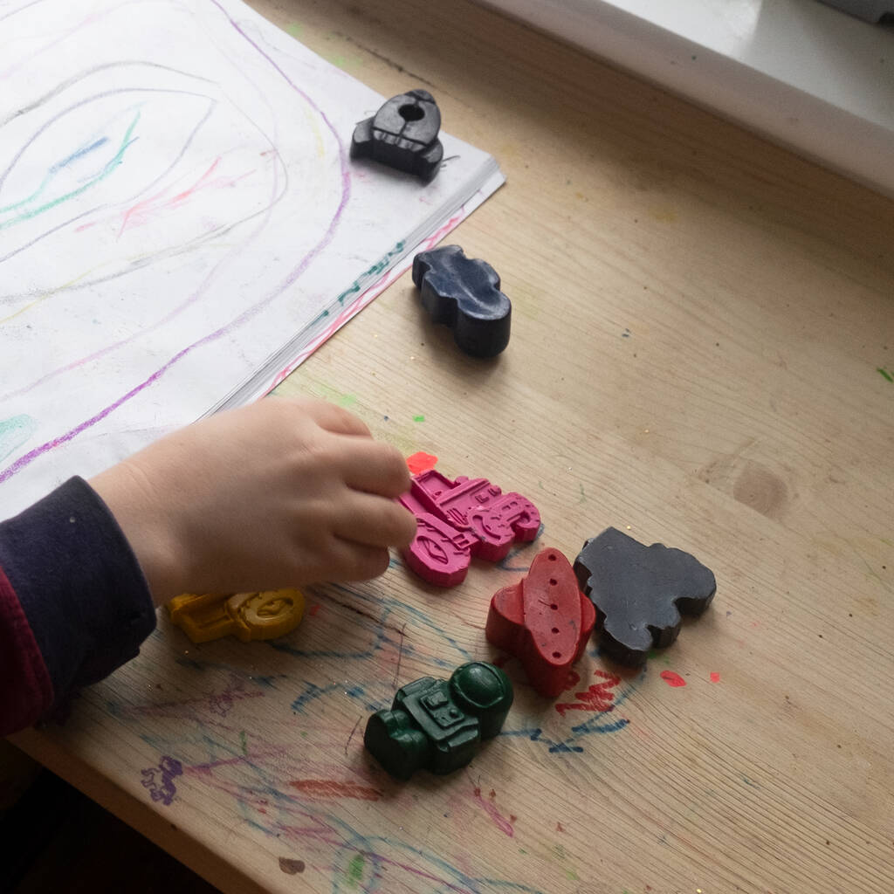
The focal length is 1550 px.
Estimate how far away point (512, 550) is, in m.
0.484
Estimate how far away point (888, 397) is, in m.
0.550
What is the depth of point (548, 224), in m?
0.587
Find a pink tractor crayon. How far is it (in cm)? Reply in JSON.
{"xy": [463, 525], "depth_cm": 47.8}
